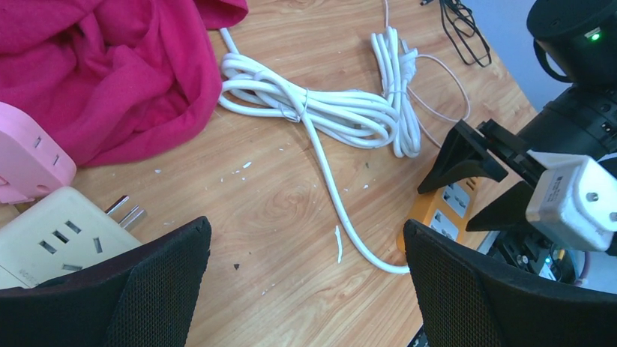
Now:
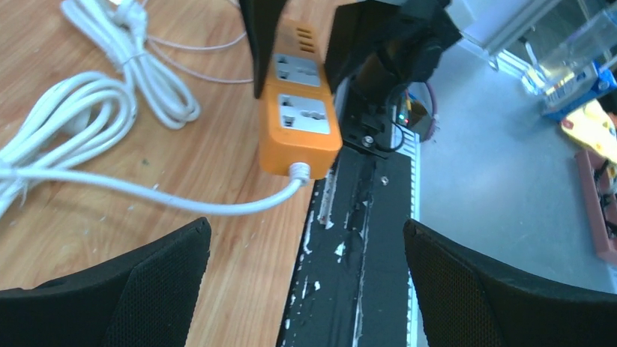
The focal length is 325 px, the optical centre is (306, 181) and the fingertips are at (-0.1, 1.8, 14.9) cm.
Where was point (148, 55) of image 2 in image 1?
[406, 95]
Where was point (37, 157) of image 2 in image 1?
[316, 114]
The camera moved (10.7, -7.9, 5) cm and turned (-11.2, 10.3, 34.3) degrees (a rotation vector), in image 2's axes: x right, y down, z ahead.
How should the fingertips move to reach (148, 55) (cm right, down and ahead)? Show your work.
Same point in image 1: (406, 95)
Lens distortion: small
Corrected for the turn = (406, 95) rotated by (11.2, -10.3, -34.3) degrees = (266, 1)
Parallax in x = 266 - 148 = 118 px
Pixels from centre = 266 - 306 = -40 px
Depth = (focal length · move right - pixels from centre · move ahead) / parallax = (325 · 10.7 - (-40) · 5) / 118 = (3477.5 - (-200)) / 118 = 3677.5 / 118 = 31.2 cm
Right of the camera ≈ -15.4 cm
Down from the camera ≈ -12.2 cm
Offset = (right, down, depth) - fingertips = (-15.4, -12.2, 31.2) - (-0.1, 1.8, 14.9) = (-15.3, -14.0, 16.3) cm
Between the fingers? no
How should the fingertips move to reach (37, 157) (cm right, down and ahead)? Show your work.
Same point in image 1: (316, 114)
Lens distortion: small
Corrected for the turn = (316, 114) rotated by (11.2, -10.3, -34.3) degrees = (197, 70)
Parallax in x = 197 - 37 = 160 px
Pixels from centre = 197 - 306 = -109 px
Depth = (focal length · move right - pixels from centre · move ahead) / parallax = (325 · 10.7 - (-109) · 5) / 160 = (3477.5 - (-545)) / 160 = 4022.5 / 160 = 25.1 cm
Right of the camera ≈ -21.1 cm
Down from the camera ≈ -1.9 cm
Offset = (right, down, depth) - fingertips = (-21.1, -1.9, 25.1) - (-0.1, 1.8, 14.9) = (-21.0, -3.7, 10.2) cm
Between the fingers? no
